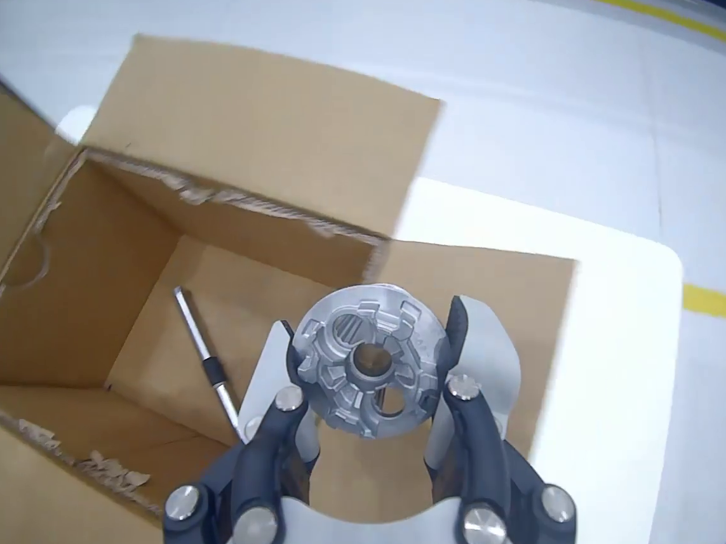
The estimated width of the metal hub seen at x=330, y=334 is 5.1 cm.
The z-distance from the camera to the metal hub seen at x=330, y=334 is 11.3 cm.
